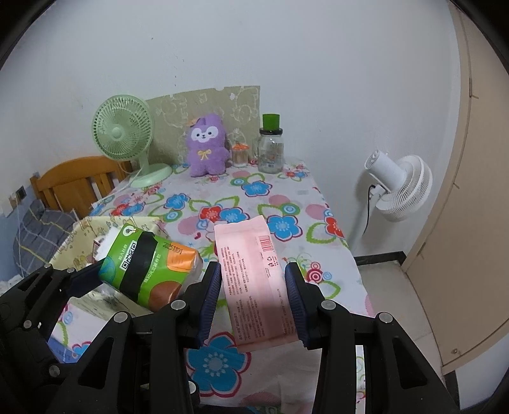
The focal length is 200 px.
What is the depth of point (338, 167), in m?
0.745
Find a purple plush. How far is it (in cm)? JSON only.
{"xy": [207, 155], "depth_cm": 58.4}
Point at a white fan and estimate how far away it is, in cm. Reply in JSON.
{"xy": [405, 182], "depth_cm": 53.9}
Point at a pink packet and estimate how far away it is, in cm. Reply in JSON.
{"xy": [253, 281], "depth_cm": 11.5}
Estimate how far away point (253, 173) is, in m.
0.618
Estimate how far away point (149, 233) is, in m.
0.130
